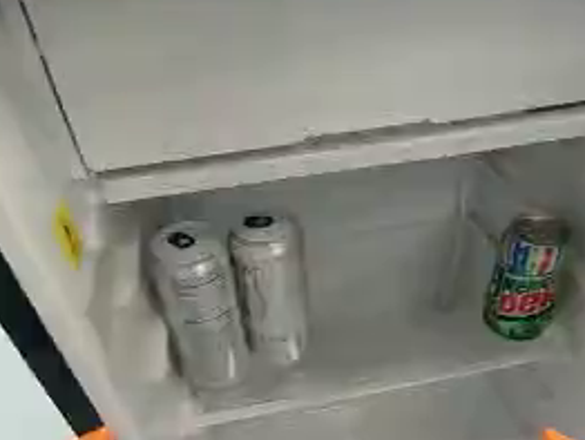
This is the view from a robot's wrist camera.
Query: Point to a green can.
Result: (x=525, y=278)
